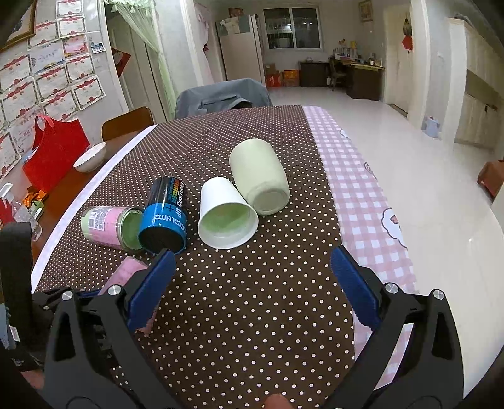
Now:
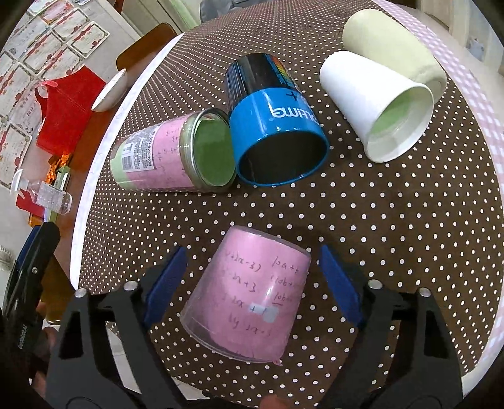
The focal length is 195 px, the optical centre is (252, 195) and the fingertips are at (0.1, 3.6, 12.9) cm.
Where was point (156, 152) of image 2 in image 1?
[106, 222]
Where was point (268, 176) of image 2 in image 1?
[157, 249]
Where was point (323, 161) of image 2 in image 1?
[184, 246]
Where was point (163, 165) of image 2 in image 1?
[108, 230]
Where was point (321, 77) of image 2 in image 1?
[201, 192]
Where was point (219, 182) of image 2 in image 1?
[134, 247]
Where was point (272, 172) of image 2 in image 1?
[158, 247]
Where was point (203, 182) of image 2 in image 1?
[125, 245]
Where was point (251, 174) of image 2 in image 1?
[150, 247]
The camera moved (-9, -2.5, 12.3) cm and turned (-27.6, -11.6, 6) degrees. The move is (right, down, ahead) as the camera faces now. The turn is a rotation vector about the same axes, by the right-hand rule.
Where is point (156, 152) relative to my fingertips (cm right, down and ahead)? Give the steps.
Match in image 1: (106, 222)
Lens distortion: too large to triangulate
Depth ≈ 13.5 cm
Right of the camera ≈ -7.4 cm
Down from the camera ≈ -3.3 cm
Offset = (right, down, depth) - fingertips = (-7.4, -3.3, 13.5) - (0.1, 3.6, 12.9) = (-7.5, -6.9, 0.6) cm
Between the fingers? no
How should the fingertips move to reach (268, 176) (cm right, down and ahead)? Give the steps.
Match in image 1: (157, 249)
Lens distortion: too large to triangulate
Depth ≈ 14.8 cm
Right of the camera = (x - centre x) * depth / focal length = (268 - 252) * 14.8 / 195 = 1.2 cm
Down from the camera = (y - centre y) * depth / focal length = (176 - 195) * 14.8 / 195 = -1.4 cm
Offset = (right, down, depth) - fingertips = (1.2, -1.4, 14.8) - (0.1, 3.6, 12.9) = (1.1, -5.0, 1.9) cm
Between the fingers? no
